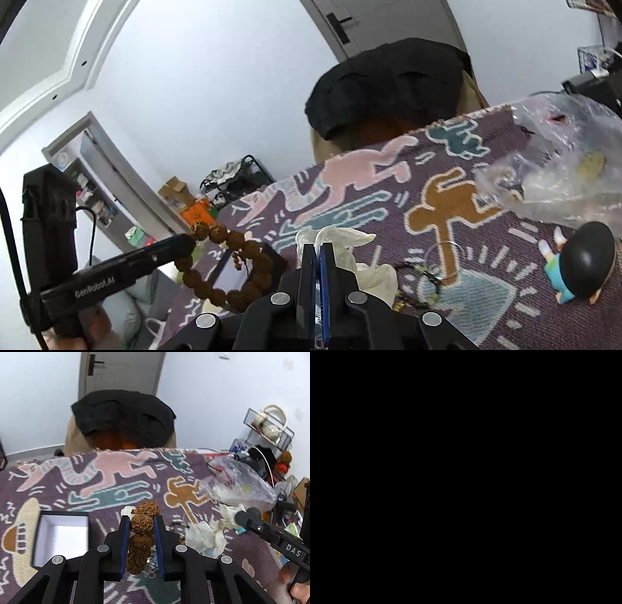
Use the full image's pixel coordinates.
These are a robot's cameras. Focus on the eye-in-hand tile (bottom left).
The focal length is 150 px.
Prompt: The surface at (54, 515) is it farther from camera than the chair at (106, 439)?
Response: Nope

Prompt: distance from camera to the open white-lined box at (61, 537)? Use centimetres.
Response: 24.7

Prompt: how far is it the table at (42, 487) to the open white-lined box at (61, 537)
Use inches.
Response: 6.6

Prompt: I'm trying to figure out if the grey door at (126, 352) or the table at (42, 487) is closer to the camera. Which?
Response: table

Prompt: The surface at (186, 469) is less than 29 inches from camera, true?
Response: Yep

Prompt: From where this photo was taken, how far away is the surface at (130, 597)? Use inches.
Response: 8.1

